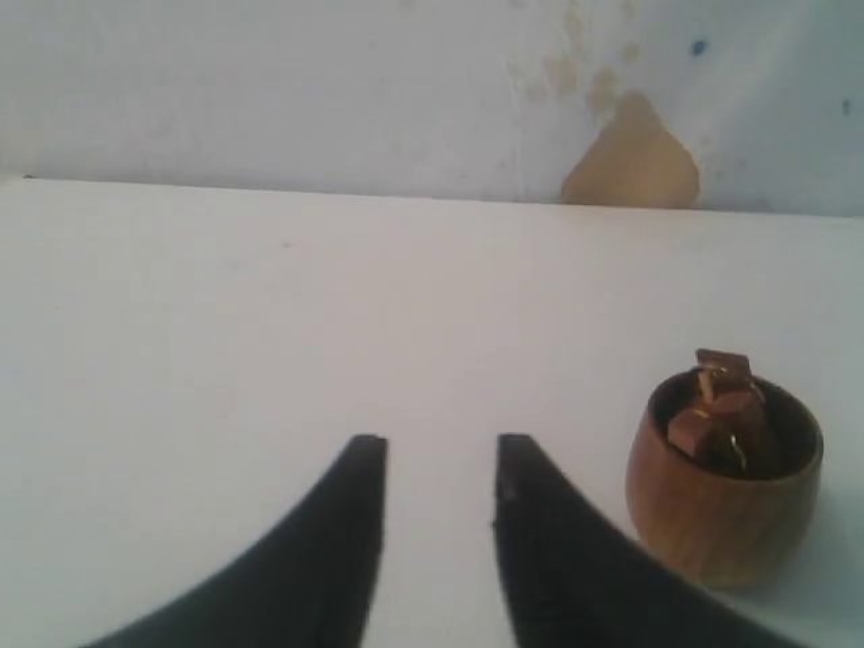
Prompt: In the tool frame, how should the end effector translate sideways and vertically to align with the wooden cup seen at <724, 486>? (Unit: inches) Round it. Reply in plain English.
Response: Aligning the claw with the wooden cup seen at <724, 486> in the gripper frame takes 4 inches to the right and 3 inches down.

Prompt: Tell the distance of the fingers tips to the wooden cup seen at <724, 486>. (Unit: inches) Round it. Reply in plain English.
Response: The gap between the jaw tips and the wooden cup seen at <724, 486> is about 7 inches.

